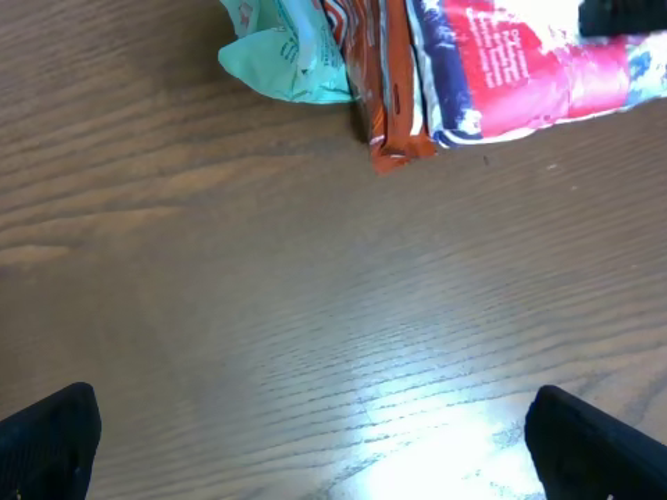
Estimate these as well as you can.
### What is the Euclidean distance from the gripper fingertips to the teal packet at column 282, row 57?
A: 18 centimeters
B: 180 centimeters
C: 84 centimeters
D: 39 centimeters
A

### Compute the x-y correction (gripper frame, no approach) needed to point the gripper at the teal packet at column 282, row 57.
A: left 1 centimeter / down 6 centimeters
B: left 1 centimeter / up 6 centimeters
B

